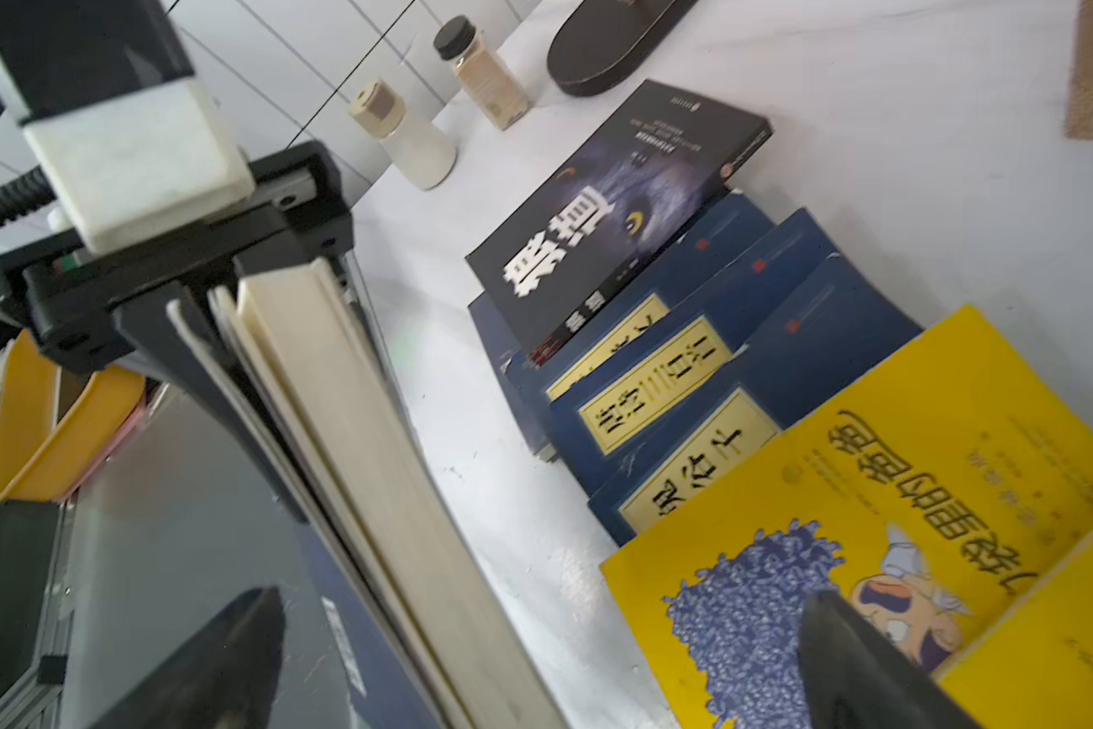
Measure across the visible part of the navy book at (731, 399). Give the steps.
True size ≈ 18.1 cm
Edges: (589, 503), (879, 292)
Apparent size = √((879 - 589)² + (503 - 292)²) = 359 px
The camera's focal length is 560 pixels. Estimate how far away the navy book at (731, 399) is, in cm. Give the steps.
Depth = focal length × true size / apparent size = 560 × 18.1 / 359 = 28.2 cm
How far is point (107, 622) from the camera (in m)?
0.620
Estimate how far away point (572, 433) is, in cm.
34.1
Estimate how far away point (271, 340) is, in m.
0.098
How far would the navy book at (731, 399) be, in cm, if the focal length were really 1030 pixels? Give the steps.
Depth = focal length × true size / apparent size = 1030 × 18.1 / 359 = 51.9 cm
